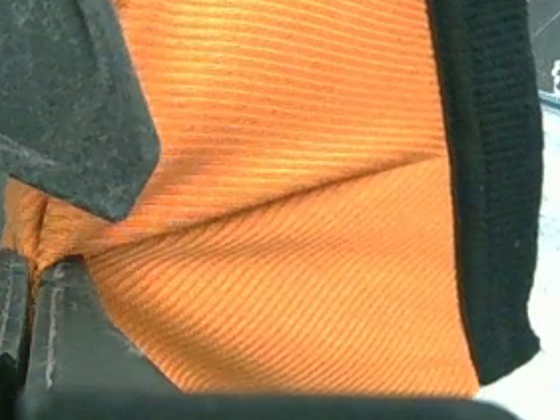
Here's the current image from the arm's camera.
[INFO] nearer of the point at (423, 86) and the point at (192, 50): the point at (192, 50)
[INFO] the point at (483, 327) observed depth: 0.173 metres
[INFO] proximity winner the point at (244, 215) vs the point at (461, 341): the point at (244, 215)
[INFO] camera proximity the point at (178, 166) vs the point at (493, 329): the point at (178, 166)
